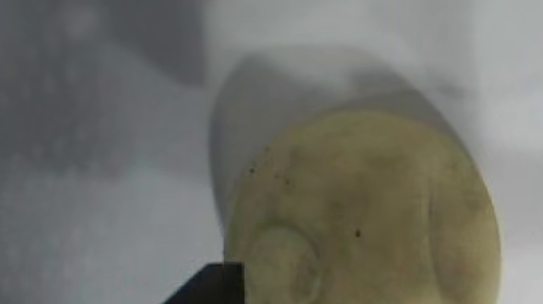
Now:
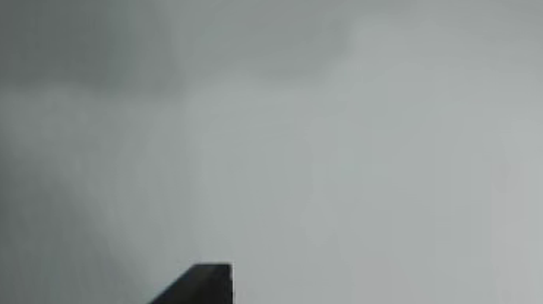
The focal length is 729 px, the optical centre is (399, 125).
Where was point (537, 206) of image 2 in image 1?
[530, 208]
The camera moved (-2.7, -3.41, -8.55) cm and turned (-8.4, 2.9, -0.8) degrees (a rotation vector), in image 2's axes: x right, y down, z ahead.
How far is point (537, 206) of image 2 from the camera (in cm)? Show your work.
Match in image 1: (530, 208)
Lens distortion: small
Corrected for the turn = (530, 208) rotated by (8.4, -2.9, 0.8) degrees = (491, 102)
Disparity in y = 102 - 206 = -104 px
Pixels from centre = 102 - 125 = -23 px
Depth = (focal length * move down - pixels from centre * move ahead) / disparity = (729 * (-3.41) - (-23) * (-8.55)) / (-104) = (-2485.89 - 196.65) / (-104) = -2682.54 / (-104) = 25.8 cm
